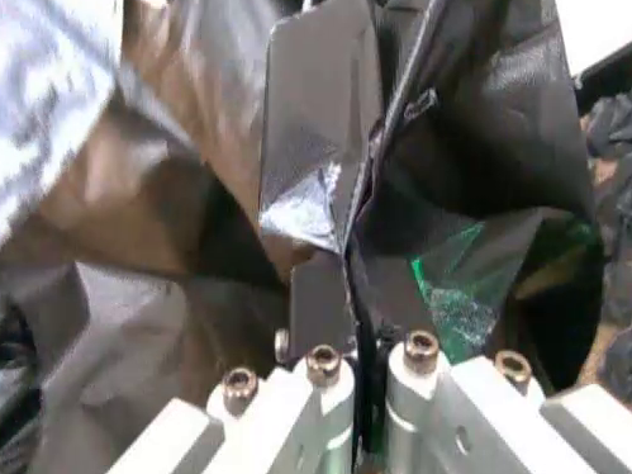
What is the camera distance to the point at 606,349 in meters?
0.44

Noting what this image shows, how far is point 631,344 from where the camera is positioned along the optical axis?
43.2cm

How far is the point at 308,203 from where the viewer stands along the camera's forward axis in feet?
0.40

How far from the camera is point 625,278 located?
46.1cm

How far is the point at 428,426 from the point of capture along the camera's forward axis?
0.278ft

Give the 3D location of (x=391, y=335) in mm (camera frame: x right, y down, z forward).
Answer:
(17, 17, 94)

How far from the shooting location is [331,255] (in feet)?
0.39

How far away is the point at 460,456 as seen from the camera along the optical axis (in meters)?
0.08

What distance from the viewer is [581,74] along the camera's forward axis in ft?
1.65

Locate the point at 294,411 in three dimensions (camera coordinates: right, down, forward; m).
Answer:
(-0.004, 0.023, 0.071)

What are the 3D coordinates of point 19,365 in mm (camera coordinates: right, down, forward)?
(-445, 145, 593)

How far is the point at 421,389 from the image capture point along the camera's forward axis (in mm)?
82
